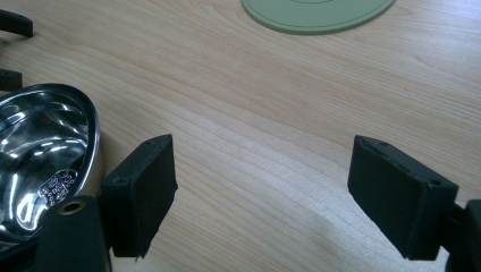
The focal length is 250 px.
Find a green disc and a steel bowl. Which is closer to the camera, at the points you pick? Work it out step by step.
Green disc: pixel (304, 17), depth ≈ 23.2 cm
Steel bowl: pixel (50, 160), depth ≈ 20.4 cm
Compare the depths: 20.4 < 23.2
Answer: steel bowl
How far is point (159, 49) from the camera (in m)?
0.255
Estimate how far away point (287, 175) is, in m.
0.167
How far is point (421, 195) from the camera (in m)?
0.065
